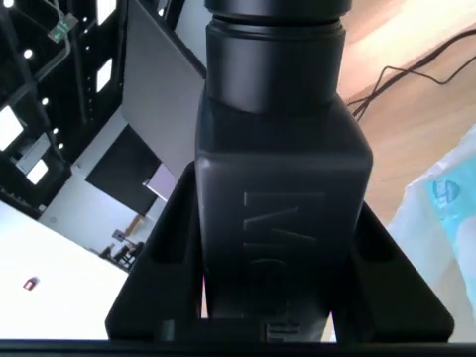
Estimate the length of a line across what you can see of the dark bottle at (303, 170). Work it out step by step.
True size ≈ 3.4 cm
Opposite edges: (196, 170), (370, 170)
Size in the image = 370 - 196 = 174 px
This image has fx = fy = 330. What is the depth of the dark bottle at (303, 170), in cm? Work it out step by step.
Distance = focal length * true size / size in the image = 330 * 3.4 / 174 = 6.4 cm
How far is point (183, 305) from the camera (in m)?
0.068
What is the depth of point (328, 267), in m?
0.079
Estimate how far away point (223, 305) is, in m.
0.089
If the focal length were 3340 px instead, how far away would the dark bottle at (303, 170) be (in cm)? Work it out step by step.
Distance = focal length * true size / size in the image = 3340 * 3.4 / 174 = 65.3 cm
